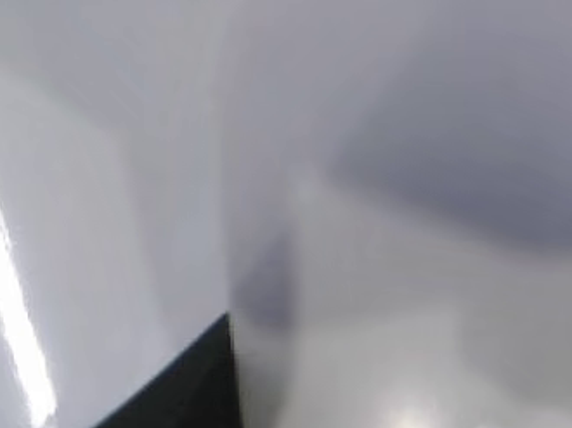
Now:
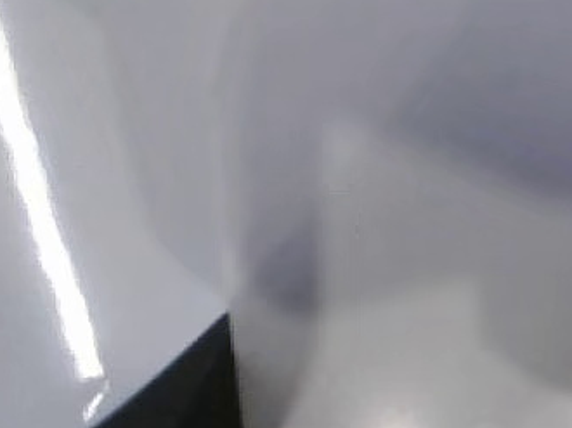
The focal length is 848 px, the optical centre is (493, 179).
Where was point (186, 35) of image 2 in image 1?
[48, 65]
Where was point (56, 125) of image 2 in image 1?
out of view
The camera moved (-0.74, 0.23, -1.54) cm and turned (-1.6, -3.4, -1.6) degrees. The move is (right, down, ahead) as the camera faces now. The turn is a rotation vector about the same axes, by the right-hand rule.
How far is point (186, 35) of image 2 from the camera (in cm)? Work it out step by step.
Match in image 1: (48, 65)
Lens distortion: small
With the camera's turn undone = (48, 65) rotated by (1.6, 3.4, 1.6) degrees = (112, 33)
Shift in x = 112 - 186 = -74 px
Pixels from centre = 112 - 493 = -381 px
Depth = (focal length * move right - pixels from centre * move ahead) / shift = (848 * (-0.74) - (-381) * (-1.54)) / (-74) = (-627.52 - 586.74) / (-74) = -1214.26 / (-74) = 16.4 cm
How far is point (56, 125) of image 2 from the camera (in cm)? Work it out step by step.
Match in image 1: out of view, so can't triangulate
Estimated depth ≈ 17.8 cm
